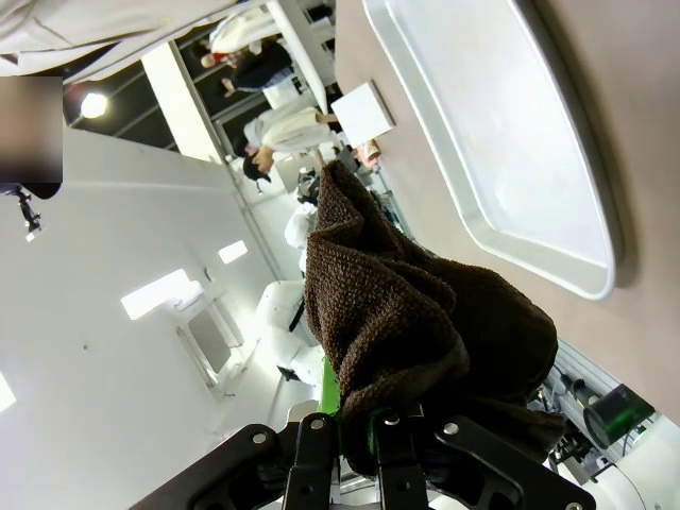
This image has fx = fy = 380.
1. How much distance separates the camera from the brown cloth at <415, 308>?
0.11 meters.
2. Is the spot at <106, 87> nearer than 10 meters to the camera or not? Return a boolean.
True
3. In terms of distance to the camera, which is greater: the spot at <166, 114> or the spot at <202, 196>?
The spot at <166, 114>.
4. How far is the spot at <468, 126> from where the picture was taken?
0.40 meters.
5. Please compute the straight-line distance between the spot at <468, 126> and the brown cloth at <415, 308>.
0.36 meters.
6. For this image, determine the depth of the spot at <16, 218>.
1.69 meters.
